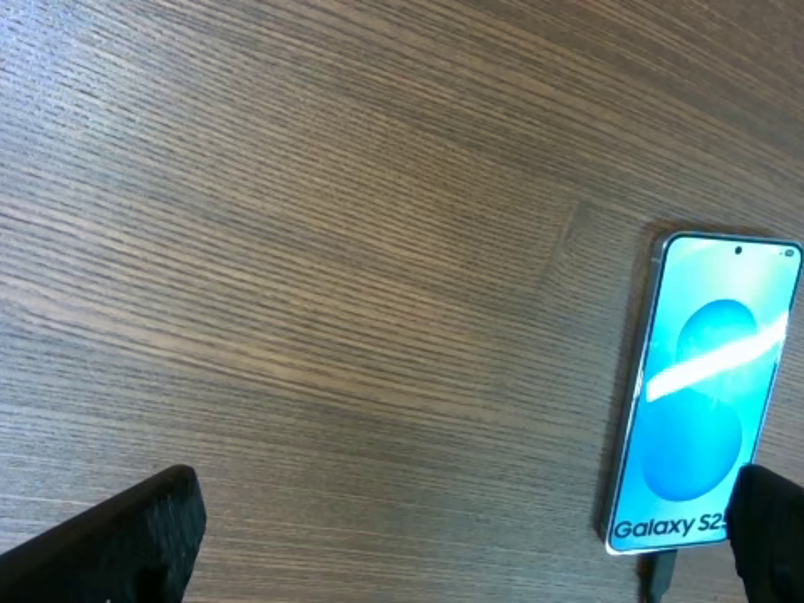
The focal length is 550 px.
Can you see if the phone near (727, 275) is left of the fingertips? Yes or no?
No.

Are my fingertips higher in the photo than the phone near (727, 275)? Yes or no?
No.

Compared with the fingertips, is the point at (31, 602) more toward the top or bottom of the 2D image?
The point at (31, 602) is closer to the bottom edge than the fingertips.

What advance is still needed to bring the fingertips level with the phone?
Depth-wise, along the approach, the phone lies in front of the fingers by 13.4 centimetres.

